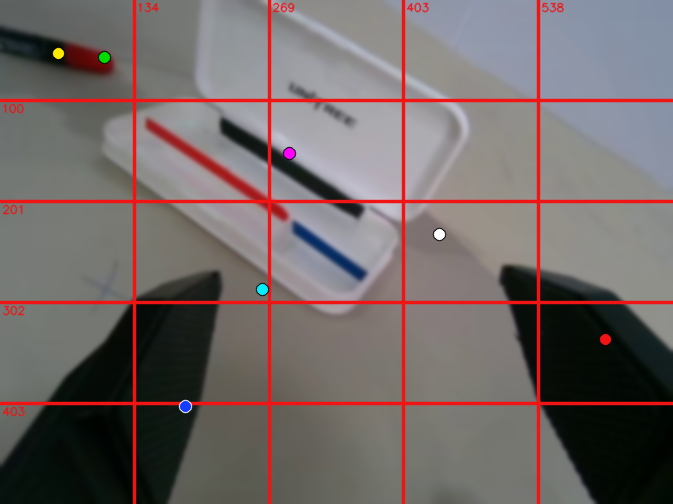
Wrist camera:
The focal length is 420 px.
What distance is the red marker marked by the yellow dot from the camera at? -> 12.7 inches
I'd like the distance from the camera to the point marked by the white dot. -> 12.4 inches
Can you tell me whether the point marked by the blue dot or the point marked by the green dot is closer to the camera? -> the point marked by the blue dot
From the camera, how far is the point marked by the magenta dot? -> 11.4 inches
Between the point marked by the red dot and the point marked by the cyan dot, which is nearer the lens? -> the point marked by the red dot
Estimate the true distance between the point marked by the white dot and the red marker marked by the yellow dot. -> 13.0 inches
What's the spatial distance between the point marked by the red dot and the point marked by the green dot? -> 15.7 inches
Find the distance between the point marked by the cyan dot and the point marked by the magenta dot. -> 4.3 inches
